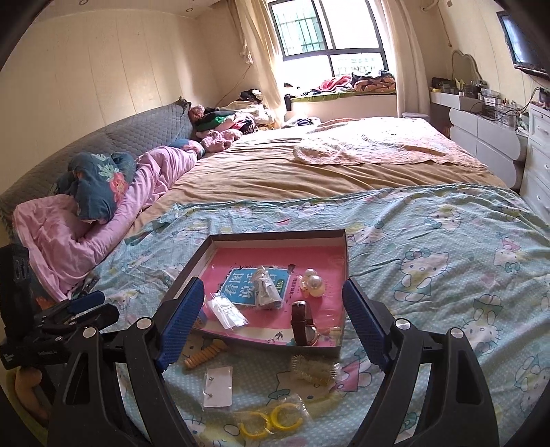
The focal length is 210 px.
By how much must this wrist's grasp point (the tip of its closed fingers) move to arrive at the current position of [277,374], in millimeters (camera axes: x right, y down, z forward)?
(5, 155, 95)

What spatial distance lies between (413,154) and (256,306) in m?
0.780

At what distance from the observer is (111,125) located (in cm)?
125.2

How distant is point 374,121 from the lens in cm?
123.6

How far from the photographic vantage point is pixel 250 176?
0.843 m

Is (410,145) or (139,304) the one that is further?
(410,145)

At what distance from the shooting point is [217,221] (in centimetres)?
60.2

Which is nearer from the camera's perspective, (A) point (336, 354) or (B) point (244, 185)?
(A) point (336, 354)

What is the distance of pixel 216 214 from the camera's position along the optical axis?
2.134 feet

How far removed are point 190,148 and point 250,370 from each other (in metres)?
1.452

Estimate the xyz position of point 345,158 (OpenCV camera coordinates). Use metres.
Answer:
(0.278, -0.259, 0.747)

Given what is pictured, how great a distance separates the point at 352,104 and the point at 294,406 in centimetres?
292.1

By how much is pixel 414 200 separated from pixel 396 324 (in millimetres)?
480

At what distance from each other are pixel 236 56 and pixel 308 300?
10.357 feet

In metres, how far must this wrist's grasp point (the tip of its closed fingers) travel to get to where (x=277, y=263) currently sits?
0.269

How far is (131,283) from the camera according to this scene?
44.8 cm

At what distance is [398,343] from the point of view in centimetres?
6.1

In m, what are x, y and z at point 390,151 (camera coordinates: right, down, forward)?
(0.484, -0.308, 0.733)

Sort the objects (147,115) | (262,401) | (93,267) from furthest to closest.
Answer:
(147,115) > (93,267) > (262,401)

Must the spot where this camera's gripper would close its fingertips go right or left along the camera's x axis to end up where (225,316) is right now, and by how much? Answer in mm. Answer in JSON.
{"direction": "left", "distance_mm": 73}

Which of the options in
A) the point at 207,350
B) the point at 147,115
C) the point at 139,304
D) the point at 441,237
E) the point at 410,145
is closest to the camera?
the point at 207,350

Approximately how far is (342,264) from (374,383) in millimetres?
211

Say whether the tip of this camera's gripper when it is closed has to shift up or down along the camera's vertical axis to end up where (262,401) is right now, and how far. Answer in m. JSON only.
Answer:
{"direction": "down", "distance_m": 0.174}

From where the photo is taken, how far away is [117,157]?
31.18 inches

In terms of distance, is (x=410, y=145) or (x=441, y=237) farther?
(x=410, y=145)

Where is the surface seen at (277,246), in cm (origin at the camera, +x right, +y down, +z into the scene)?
(0.9, 4.3, 43.4)

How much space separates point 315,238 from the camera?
40.0 centimetres
